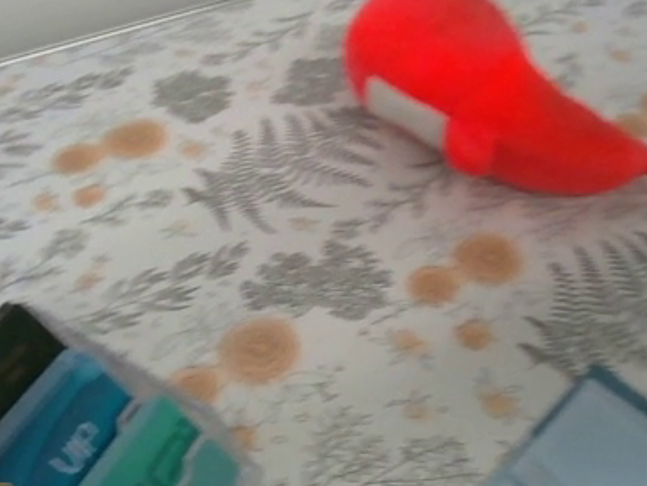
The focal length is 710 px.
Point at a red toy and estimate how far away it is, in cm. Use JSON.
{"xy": [440, 67], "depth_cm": 42.1}
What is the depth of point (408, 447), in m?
0.345
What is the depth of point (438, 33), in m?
0.424
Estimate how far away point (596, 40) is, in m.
0.580
